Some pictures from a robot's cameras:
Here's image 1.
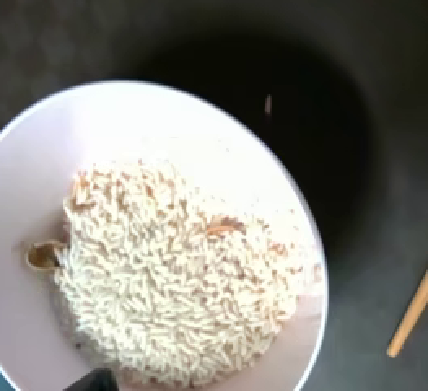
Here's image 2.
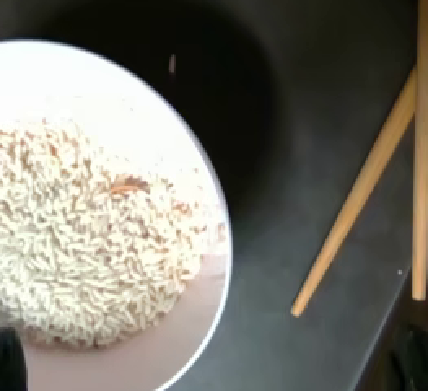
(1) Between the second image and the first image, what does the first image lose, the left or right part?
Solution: Right.
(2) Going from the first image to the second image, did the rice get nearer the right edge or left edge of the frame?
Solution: Left edge.
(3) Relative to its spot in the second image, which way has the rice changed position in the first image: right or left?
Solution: Right.
